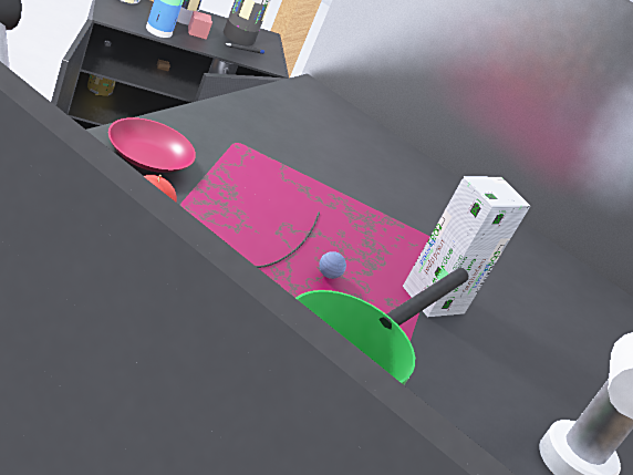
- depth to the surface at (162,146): 1.61 meters
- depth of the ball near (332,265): 1.47 meters
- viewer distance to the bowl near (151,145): 1.60 meters
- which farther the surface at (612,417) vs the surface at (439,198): The surface at (439,198)
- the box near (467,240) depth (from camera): 1.45 meters
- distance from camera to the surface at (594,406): 1.30 meters
